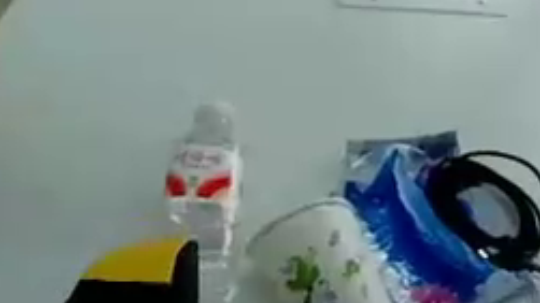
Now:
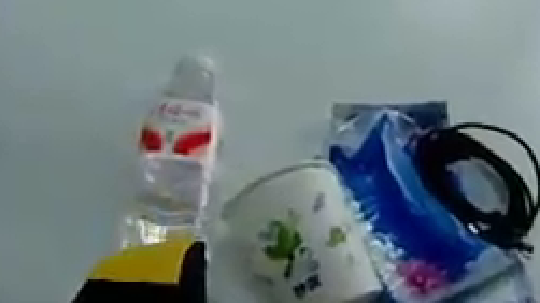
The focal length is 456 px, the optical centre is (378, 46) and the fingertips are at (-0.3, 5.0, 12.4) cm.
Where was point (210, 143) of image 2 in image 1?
[230, 186]
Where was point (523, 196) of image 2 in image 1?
[534, 218]
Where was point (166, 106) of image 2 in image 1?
[188, 153]
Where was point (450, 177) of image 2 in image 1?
[461, 205]
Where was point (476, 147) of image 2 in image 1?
[487, 173]
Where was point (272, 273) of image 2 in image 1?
out of view
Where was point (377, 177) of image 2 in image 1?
[390, 209]
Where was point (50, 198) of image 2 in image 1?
[81, 242]
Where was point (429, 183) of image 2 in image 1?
[440, 212]
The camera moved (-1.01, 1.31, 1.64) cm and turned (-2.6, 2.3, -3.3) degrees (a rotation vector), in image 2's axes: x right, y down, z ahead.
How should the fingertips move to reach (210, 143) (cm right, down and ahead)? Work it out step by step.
Match in image 1: (230, 186)
Lens distortion: too large to triangulate
Depth by eye: about 24.7 cm
Right of the camera: about -9.7 cm
Down from the camera: about 5.7 cm
From the fingertips = (right, down, depth) - fingertips = (-9.7, 5.7, 24.7) - (-0.3, 5.0, 12.4) = (-9.4, 0.7, 12.3) cm
Between the fingers? no
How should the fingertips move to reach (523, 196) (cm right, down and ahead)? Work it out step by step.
Match in image 1: (534, 218)
Lens distortion: too large to triangulate
Depth by eye: about 34.2 cm
Right of the camera: about 11.8 cm
Down from the camera: about 12.2 cm
From the fingertips = (right, down, depth) - fingertips = (11.8, 12.2, 34.2) - (-0.3, 5.0, 12.4) = (12.1, 7.2, 21.8) cm
Between the fingers? no
